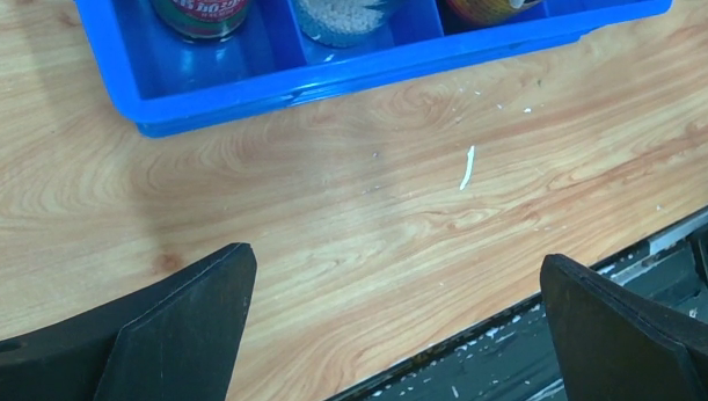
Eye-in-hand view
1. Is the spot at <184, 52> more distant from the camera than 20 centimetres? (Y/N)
Y
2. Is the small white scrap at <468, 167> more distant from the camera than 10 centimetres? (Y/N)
Y
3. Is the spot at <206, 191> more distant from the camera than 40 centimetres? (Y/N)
N
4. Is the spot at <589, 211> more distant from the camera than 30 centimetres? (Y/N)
Y
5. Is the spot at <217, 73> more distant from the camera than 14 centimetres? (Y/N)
Y
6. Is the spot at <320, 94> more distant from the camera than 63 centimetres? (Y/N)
N
